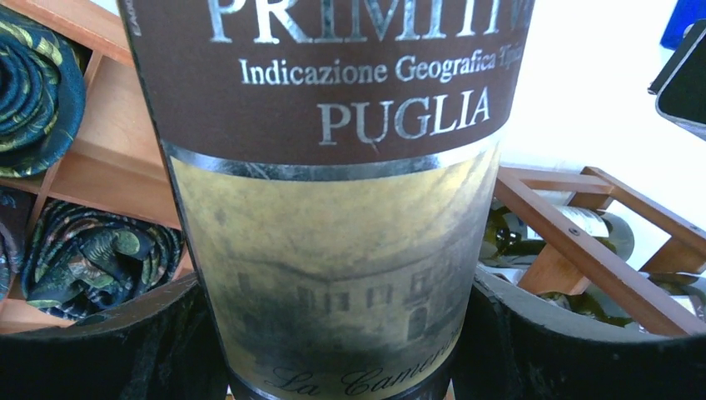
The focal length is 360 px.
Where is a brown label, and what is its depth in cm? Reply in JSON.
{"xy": [325, 82], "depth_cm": 4.8}
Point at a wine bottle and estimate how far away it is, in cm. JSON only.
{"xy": [687, 281], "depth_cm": 36.2}
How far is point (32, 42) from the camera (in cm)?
13.8
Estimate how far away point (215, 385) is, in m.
0.106
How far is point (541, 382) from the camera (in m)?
0.067
